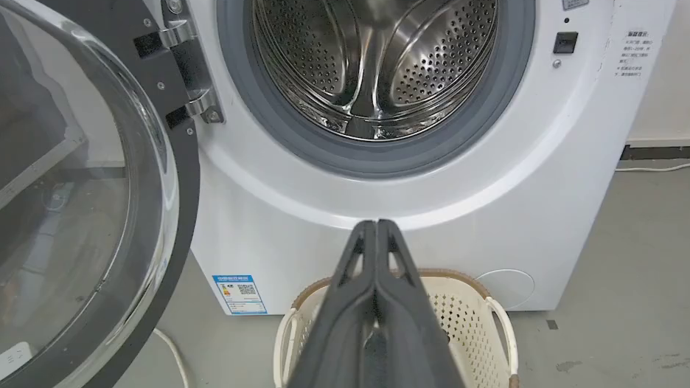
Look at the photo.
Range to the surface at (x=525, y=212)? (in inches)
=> Roughly 18 inches from the viewpoint.
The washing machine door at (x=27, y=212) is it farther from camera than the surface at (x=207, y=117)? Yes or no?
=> no
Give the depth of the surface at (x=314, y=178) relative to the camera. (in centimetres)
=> I'd say 50 centimetres.
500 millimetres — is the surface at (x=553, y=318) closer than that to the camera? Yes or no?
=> no
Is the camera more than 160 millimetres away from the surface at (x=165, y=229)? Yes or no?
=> yes
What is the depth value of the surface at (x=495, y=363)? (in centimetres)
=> Estimated at 45 centimetres.
